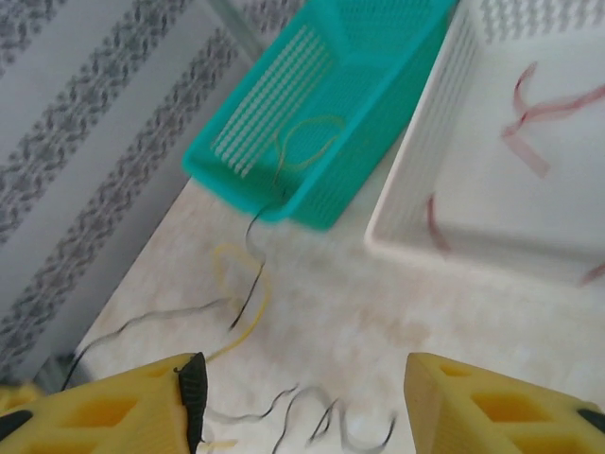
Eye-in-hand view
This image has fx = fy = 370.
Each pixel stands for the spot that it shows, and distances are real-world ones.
distance point <103, 369> and point <269, 159>
Round it. Answer in a sentence. -> The real-world distance between point <103, 369> and point <269, 159> is approximately 42 cm.
Depth-wise, point <42, 304> or point <261, 398>: which comes first? Answer in a sentence. -> Looking at point <42, 304> and point <261, 398>, what sits nearer the lens is point <261, 398>.
Is point <21, 156> at less than 80 cm from the camera? (Y/N) -> Y
Estimate the depth separation of point <232, 38> relative to point <122, 289>. Round it. Answer in a sentence. -> With point <122, 289> set to zero depth, point <232, 38> sits at 12 cm.
